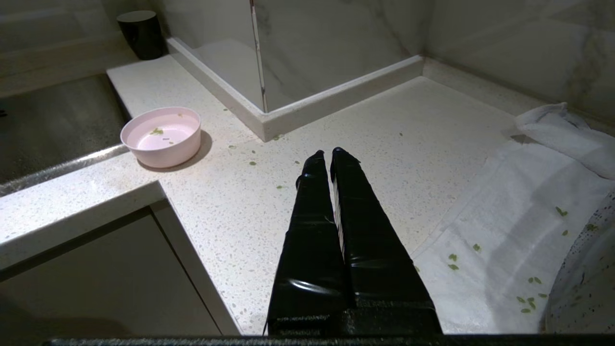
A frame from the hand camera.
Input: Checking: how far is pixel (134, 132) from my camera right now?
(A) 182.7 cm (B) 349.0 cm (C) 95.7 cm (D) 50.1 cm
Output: D
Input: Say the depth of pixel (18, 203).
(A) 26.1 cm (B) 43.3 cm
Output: B
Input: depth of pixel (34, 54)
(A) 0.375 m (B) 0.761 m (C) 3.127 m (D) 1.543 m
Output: B
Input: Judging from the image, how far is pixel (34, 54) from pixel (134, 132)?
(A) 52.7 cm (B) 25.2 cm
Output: A
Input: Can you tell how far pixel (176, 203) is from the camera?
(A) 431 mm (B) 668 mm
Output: A
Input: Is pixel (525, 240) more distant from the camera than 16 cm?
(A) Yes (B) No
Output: A
